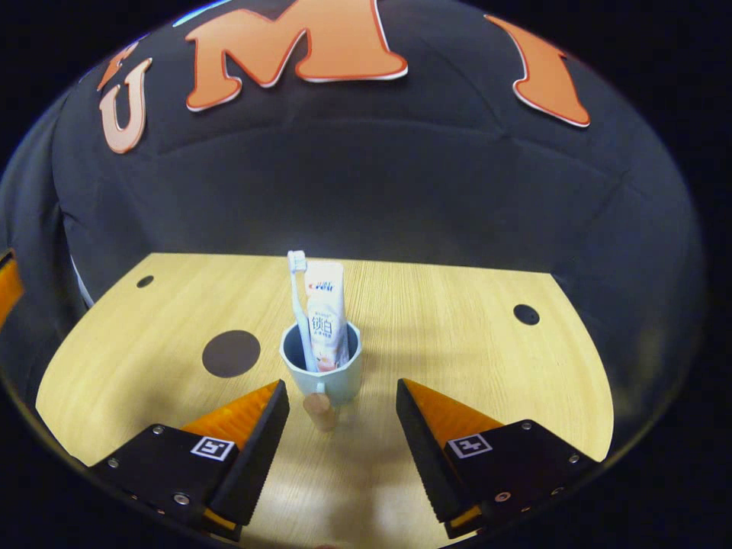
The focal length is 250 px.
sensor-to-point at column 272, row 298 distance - 395 millimetres.
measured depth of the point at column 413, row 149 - 309 millimetres.
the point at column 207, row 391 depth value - 230 millimetres.
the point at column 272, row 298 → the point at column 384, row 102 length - 392 millimetres.
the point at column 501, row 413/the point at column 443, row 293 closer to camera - The point at column 501, row 413.
